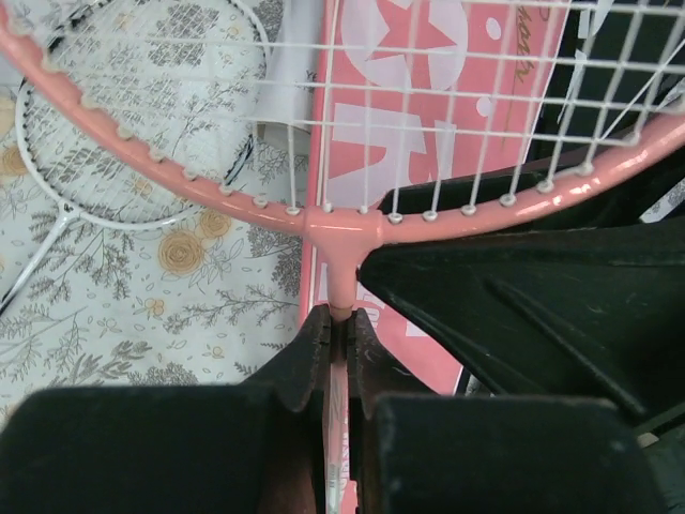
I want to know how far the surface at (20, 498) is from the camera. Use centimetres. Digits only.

2.9

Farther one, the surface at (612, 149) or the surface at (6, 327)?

surface at (6, 327)

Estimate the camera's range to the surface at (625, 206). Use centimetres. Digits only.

13.7

